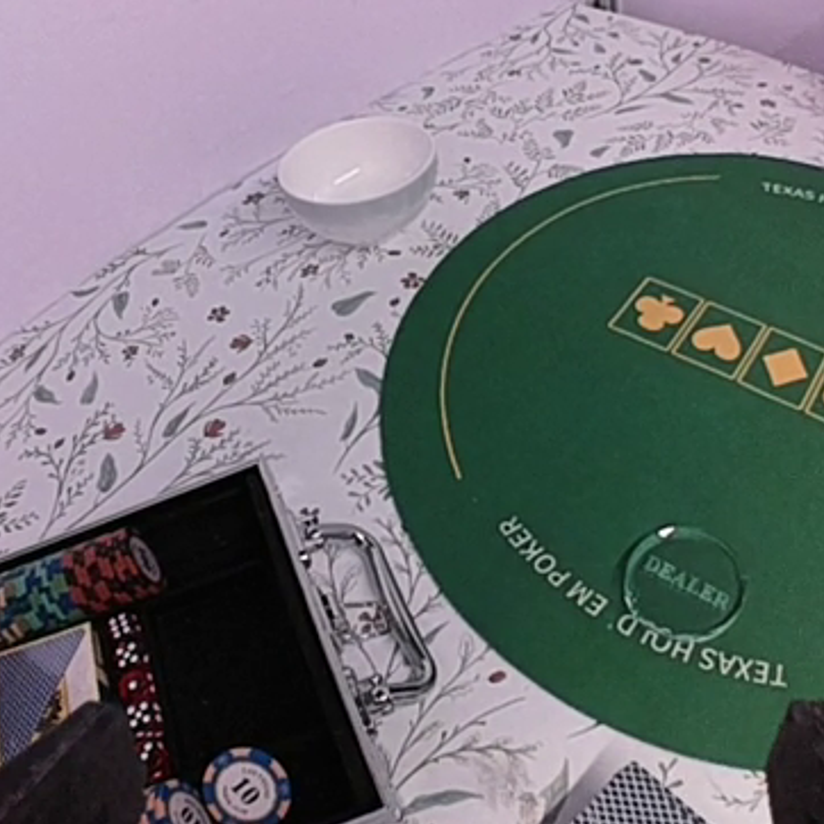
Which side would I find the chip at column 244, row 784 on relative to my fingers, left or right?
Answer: Left!
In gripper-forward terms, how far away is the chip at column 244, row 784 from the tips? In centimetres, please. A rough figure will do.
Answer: It's 13 cm.
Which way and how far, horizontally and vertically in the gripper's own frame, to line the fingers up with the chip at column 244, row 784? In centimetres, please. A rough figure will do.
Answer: Shift 9 cm left and 21 cm down.
